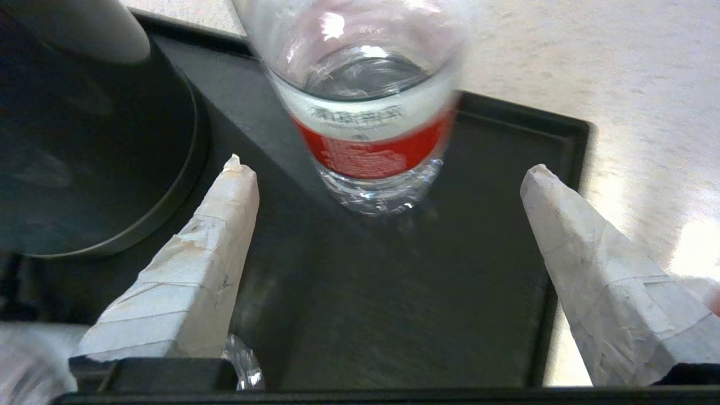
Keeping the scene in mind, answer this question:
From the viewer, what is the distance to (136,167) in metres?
0.176

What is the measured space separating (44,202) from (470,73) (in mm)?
231

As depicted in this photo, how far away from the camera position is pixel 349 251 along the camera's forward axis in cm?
19.7

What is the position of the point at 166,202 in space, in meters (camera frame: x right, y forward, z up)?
(-0.107, 0.196, 0.001)

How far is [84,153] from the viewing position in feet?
0.506

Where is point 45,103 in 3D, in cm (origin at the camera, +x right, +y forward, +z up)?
(-12.0, 13.5, 3.8)

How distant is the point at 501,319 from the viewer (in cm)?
17.9

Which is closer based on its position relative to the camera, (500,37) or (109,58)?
(109,58)

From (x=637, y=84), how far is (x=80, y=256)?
13.06 inches

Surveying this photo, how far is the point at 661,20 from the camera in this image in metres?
0.215

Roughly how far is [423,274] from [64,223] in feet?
0.574

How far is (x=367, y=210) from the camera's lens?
0.190 m

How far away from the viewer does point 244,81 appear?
23.6cm

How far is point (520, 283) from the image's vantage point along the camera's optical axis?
18.3 centimetres

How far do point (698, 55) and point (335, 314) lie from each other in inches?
10.00

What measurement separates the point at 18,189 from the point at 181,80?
3.89 inches

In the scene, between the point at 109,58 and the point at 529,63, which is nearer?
the point at 109,58

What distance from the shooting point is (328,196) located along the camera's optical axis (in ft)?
0.684

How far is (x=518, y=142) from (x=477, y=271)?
0.078 meters

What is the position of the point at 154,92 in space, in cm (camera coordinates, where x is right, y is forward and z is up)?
(-10.4, 18.0, 5.6)
